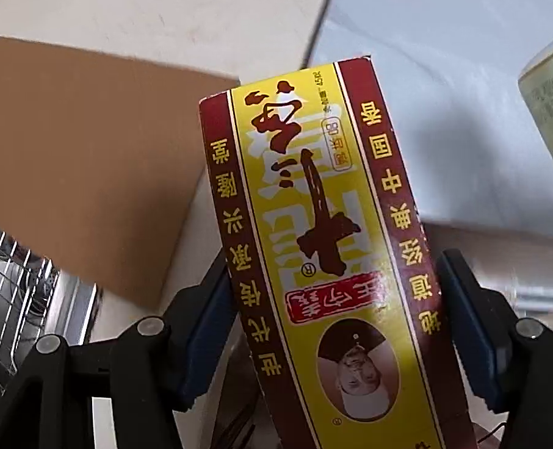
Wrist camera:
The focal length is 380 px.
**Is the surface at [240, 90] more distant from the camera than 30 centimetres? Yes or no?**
no

